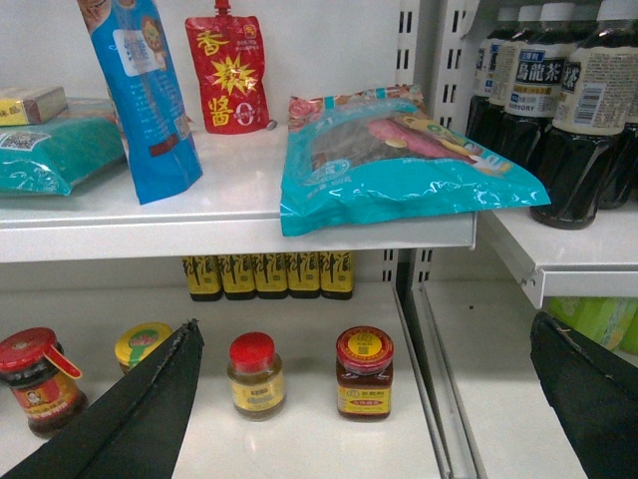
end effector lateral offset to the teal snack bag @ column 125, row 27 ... 16.8 cm left
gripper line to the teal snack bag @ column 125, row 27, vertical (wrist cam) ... 6.0 cm up
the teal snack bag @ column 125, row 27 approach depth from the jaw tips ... 29.1 cm
